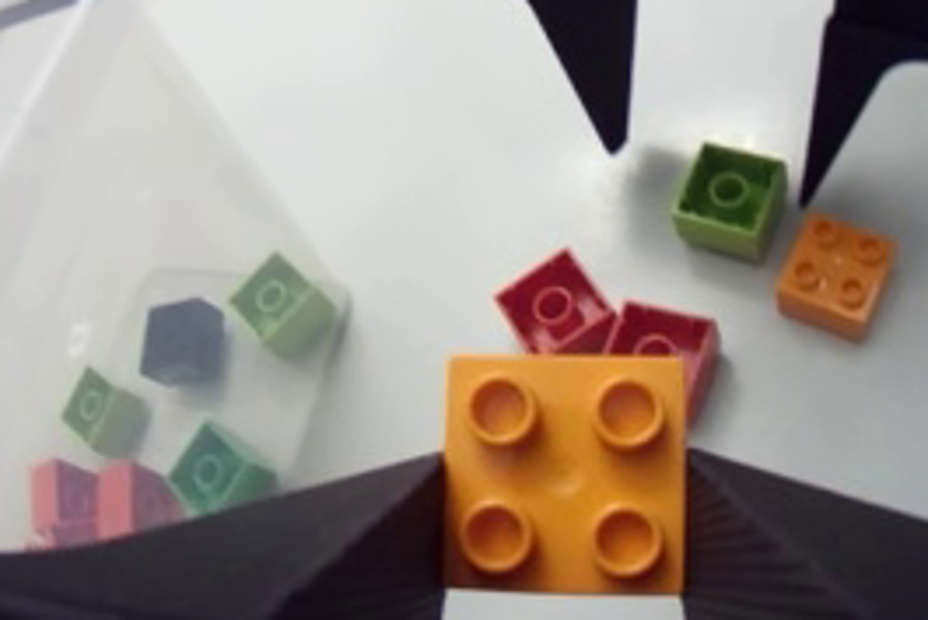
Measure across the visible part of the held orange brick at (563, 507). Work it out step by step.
Physical span ~ 3.0 cm
Edges: (563, 355), (563, 593)
Span in pixels = 593 - 355 = 238 px
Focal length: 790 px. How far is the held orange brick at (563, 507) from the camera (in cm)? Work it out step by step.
Distance from the camera = focal length * physical span / span in pixels = 790 * 3.0 / 238 = 10.0 cm
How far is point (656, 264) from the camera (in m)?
0.28
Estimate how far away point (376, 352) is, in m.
0.30
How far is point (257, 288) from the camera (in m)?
0.25
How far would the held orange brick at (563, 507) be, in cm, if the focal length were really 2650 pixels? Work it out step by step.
Distance from the camera = focal length * physical span / span in pixels = 2650 * 3.0 / 238 = 33.4 cm
